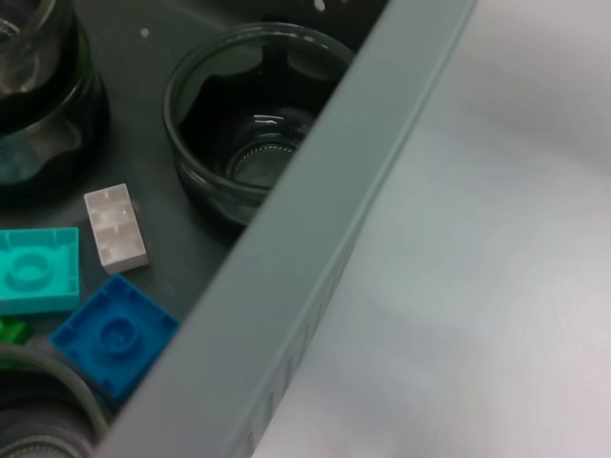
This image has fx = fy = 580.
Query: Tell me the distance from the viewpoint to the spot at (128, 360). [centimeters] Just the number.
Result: 20.1
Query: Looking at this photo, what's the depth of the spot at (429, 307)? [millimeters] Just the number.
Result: 225
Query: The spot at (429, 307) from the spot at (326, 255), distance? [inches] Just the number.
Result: 6.8
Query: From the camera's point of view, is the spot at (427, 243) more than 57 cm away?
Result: No
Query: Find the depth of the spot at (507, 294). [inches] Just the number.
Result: 9.0
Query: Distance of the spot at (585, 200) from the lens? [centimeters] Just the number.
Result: 25.0
